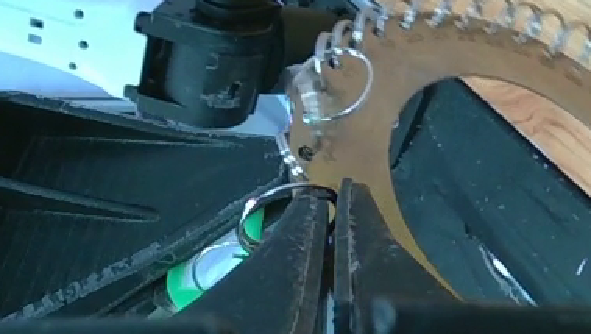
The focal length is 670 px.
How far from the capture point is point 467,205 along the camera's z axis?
38.9 cm

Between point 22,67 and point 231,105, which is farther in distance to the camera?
point 22,67

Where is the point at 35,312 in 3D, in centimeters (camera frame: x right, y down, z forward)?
(-5.8, 3.2, 15.7)

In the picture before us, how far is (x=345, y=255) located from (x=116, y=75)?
1.118ft

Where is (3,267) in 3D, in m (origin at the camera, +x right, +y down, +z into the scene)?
(-0.070, 0.024, 0.168)

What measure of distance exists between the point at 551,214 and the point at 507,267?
1.67 inches

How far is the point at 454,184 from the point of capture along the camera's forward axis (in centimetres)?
39.7

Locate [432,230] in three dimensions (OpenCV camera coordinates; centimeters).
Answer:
(8.5, 3.8, 41.4)

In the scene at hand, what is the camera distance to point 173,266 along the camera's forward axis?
16.1 cm

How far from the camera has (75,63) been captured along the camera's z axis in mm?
410

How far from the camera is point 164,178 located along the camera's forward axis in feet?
0.555

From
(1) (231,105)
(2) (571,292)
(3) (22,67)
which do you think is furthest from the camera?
(3) (22,67)

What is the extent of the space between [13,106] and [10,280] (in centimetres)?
4.3

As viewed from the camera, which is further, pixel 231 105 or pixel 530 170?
pixel 231 105

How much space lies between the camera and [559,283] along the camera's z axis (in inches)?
13.24

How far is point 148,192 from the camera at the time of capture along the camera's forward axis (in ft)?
0.552

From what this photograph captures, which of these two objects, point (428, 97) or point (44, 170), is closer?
point (44, 170)

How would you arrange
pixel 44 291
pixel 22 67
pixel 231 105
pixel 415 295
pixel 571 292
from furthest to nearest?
pixel 22 67 → pixel 231 105 → pixel 571 292 → pixel 44 291 → pixel 415 295

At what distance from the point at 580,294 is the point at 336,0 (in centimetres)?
27.1

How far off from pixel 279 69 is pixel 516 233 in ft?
0.593

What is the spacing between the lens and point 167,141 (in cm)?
17.3

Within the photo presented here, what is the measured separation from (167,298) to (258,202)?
33 millimetres

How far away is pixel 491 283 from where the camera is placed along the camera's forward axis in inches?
14.65
